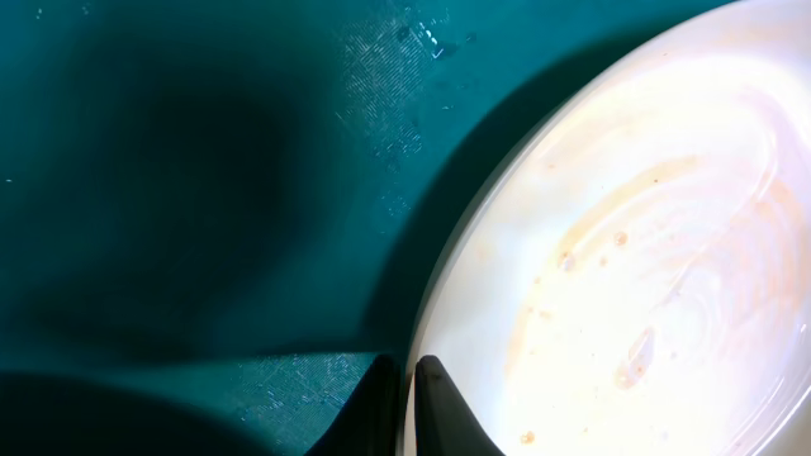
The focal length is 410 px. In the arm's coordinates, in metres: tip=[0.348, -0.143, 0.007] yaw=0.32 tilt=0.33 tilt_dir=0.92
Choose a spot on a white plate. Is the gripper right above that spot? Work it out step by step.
White plate: at (617, 312)
Spot straight below the gripper: (394, 355)
Gap right in the picture ~ 0.065 m
Gap up in the picture ~ 0.005 m
Picture right, in the arm's axes = (cos(yaw), sin(yaw)) = (cos(0.32), sin(0.32)) = (0.949, 0.315)
Picture up, in the arm's axes = (-sin(yaw), cos(yaw)) = (-0.315, 0.949)
Move = gap right * picture right + gap up * picture up = 0.065 * (0.949, 0.315) + 0.005 * (-0.315, 0.949) = (0.060, 0.025) m
Goal = tip + move = (0.348, -0.143) + (0.060, 0.025) = (0.408, -0.118) m
Distance to move = sqrt(0.060**2 + 0.025**2) = 0.065 m
Lined up (within 0.02 m)? 0.065 >= 0.02, so no
